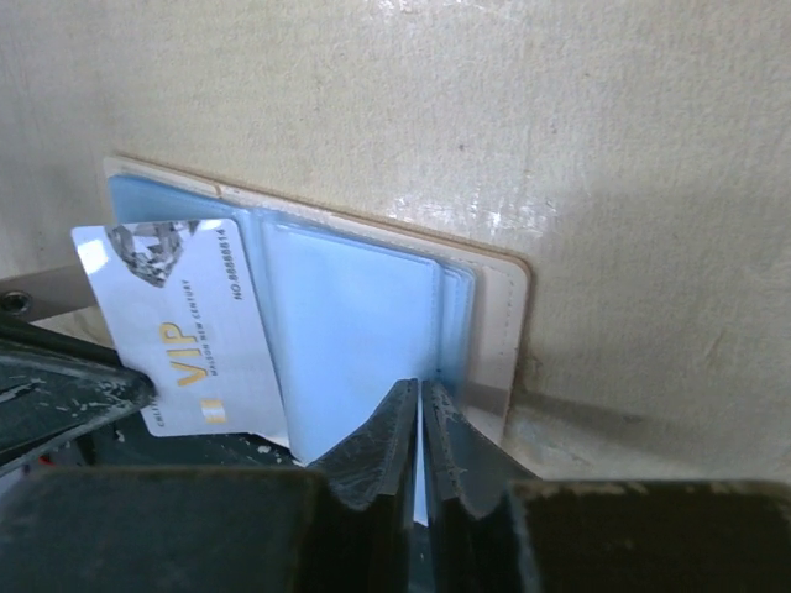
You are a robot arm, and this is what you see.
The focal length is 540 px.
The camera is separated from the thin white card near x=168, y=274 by 6.5 in.
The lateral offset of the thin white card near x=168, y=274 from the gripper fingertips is 3.0 in to the left.
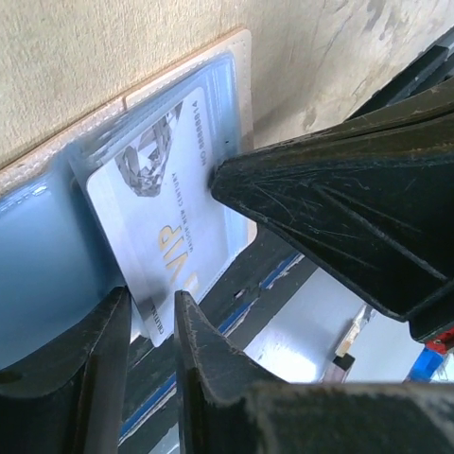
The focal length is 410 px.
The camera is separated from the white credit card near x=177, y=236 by 6.0 in.
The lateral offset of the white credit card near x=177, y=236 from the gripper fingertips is 0.4 in to the right.
